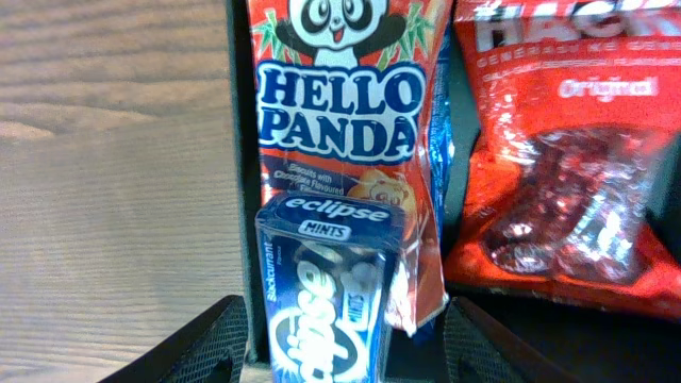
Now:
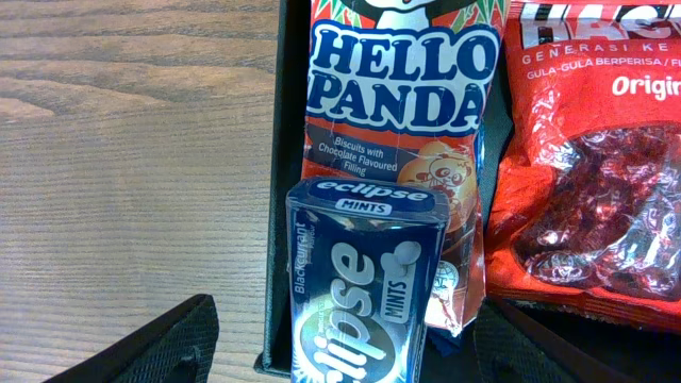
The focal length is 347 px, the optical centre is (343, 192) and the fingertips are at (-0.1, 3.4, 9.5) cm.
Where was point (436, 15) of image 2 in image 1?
[363, 54]
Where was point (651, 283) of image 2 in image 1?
[609, 270]
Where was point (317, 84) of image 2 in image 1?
[267, 119]
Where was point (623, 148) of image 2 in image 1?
[578, 145]
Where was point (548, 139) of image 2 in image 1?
[509, 138]
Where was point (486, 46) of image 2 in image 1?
[411, 81]
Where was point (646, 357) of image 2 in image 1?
[608, 336]
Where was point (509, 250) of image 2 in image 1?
[477, 243]
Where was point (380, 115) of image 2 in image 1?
[325, 144]
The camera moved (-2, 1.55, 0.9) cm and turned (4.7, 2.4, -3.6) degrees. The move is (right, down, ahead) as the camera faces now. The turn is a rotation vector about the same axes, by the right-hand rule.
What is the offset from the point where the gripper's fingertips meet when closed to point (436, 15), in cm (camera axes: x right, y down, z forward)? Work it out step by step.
In image 1: (363, 54)
Lens distortion: small
Corrected for the turn = (363, 54) rotated by (-4.7, -2.4, 3.6) degrees = (356, 87)
Parallax in x = 356 - 436 = -80 px
Pixels from centre = 356 - 343 = 13 px
Depth = (focal length · move right - pixels from centre · move ahead) / parallax = (347 · (-2) - 13 · 0.9) / (-80) = (-694 - 11.7) / (-80) = -705.7 / (-80) = 8.8 cm
Right of the camera = (x - centre x) · depth / focal length = (436 - 343) · 8.8 / 347 = 2.4 cm
Down from the camera = (y - centre y) · depth / focal length = (15 - 192) · 8.8 / 347 = -4.5 cm
Offset = (right, down, depth) - fingertips = (2.4, -4.5, 8.8) - (-0.1, 3.4, 9.5) = (2.5, -7.9, -0.7) cm
Between the fingers? no
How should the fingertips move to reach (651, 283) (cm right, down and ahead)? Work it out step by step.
In image 1: (609, 270)
Lens distortion: small
Corrected for the turn = (609, 270) rotated by (-4.7, -2.4, 3.6) degrees = (586, 314)
Parallax in x = 586 - 651 = -65 px
Pixels from centre = 586 - 343 = 243 px
Depth = (focal length · move right - pixels from centre · move ahead) / parallax = (347 · (-2) - 243 · 0.9) / (-65) = (-694 - 218.7) / (-65) = -912.7 / (-65) = 14.0 cm
Right of the camera ≈ 12.6 cm
Down from the camera ≈ 3.7 cm
Offset = (right, down, depth) - fingertips = (12.6, 3.7, 14.0) - (-0.1, 3.4, 9.5) = (12.7, 0.3, 4.5) cm
Between the fingers? no
